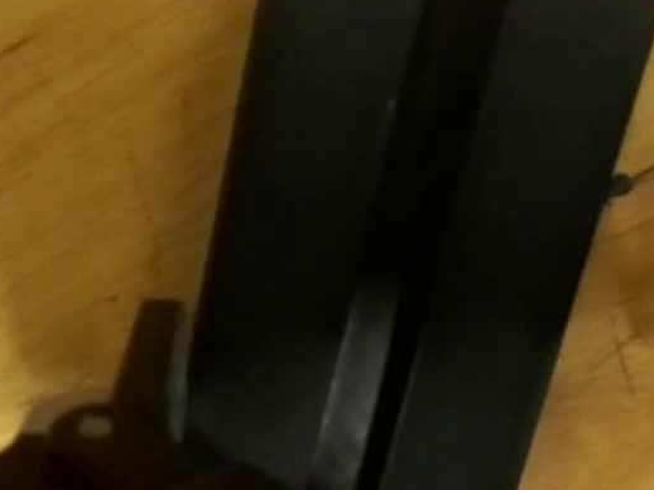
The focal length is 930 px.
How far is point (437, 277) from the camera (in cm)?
14.5
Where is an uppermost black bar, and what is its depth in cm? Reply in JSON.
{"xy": [442, 70], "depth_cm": 14.1}
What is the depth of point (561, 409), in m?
0.19
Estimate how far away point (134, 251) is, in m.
0.17
